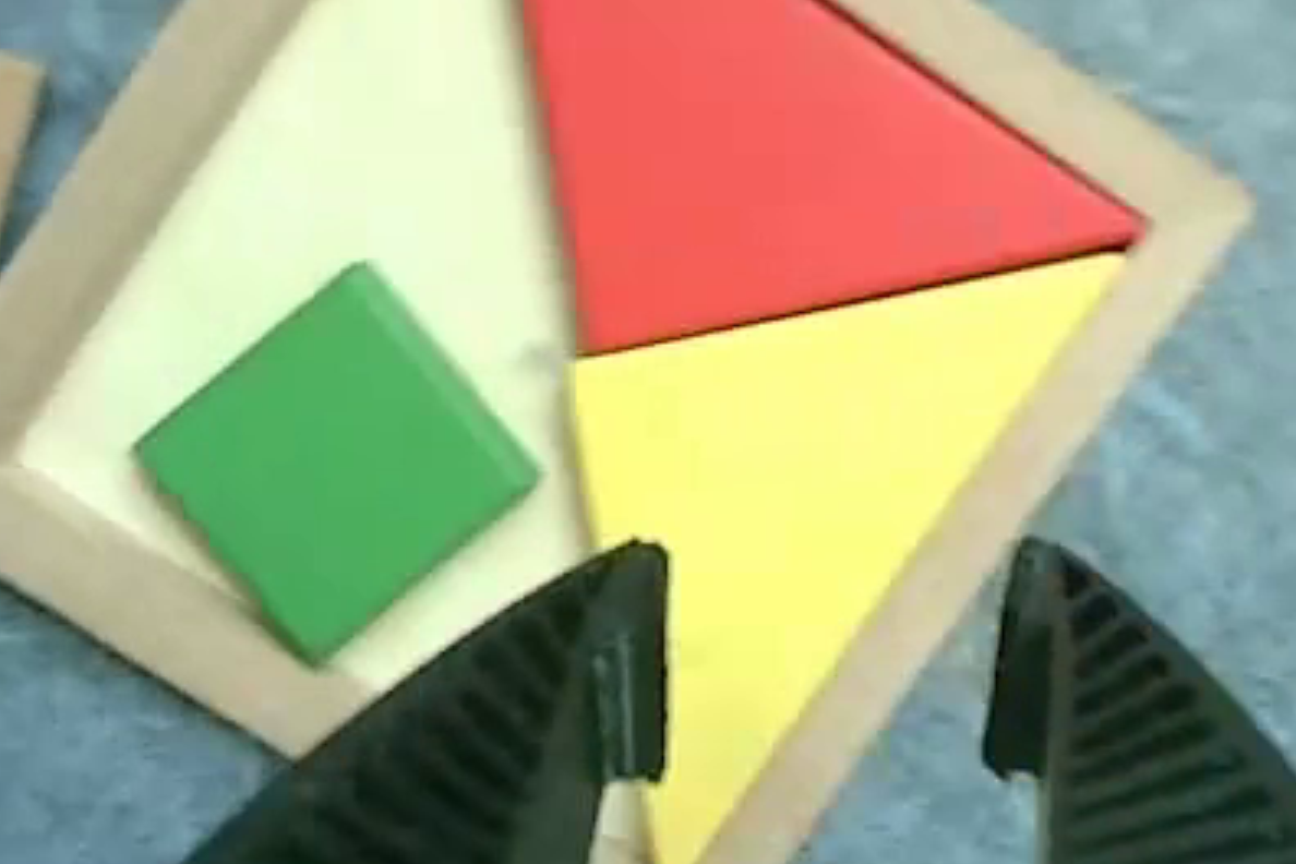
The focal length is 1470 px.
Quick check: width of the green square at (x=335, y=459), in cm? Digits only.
3.5
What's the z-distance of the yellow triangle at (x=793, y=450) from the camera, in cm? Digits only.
17.5
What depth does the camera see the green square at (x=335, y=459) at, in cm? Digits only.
17.4
